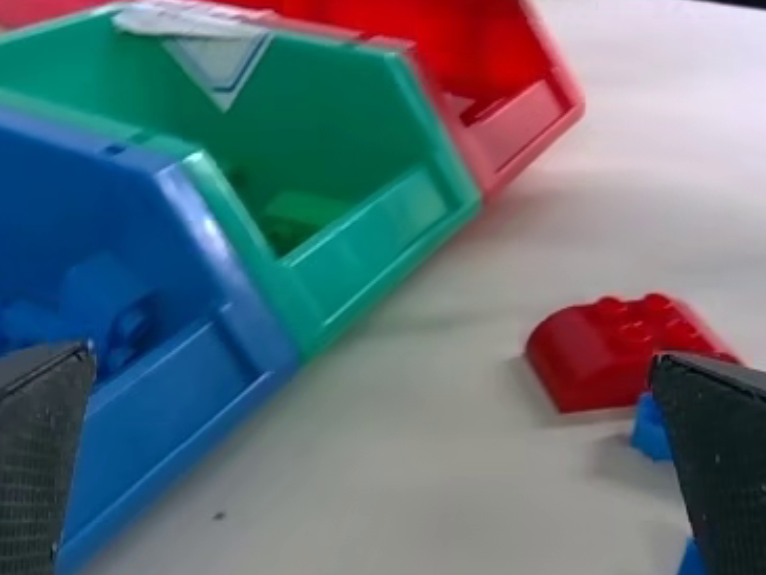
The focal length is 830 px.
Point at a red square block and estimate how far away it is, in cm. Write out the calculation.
Location: (590, 351)
Edges: (541, 380), (696, 317)
Size in the image = √((696 − 541)² + (380 − 317)²) = 167 px
Real size ≈ 5.4 cm
Depth = focal length × real size / size in the image = 830 × 5.4 / 167 = 26.8 cm
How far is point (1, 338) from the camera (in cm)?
26.0
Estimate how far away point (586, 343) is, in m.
0.26
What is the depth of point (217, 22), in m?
0.35
